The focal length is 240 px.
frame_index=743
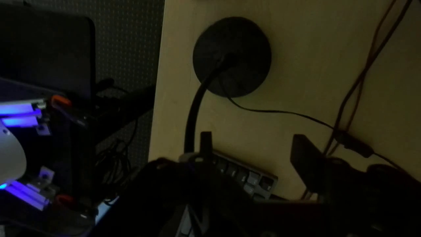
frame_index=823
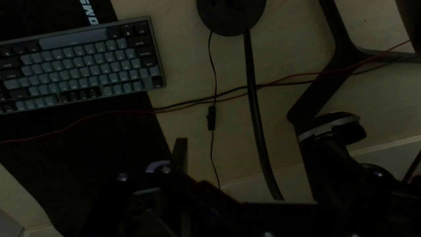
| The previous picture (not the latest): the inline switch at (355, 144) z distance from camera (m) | 0.383 |
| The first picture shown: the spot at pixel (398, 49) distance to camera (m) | 0.336 |
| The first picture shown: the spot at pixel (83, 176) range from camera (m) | 0.574 |
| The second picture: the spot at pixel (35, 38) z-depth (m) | 0.418 |
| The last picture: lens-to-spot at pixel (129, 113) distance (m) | 0.536 |
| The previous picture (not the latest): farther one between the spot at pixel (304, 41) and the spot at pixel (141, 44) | spot at pixel (141, 44) |
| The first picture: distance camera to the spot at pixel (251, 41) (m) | 0.361 |
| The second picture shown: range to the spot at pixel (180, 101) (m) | 0.532 |
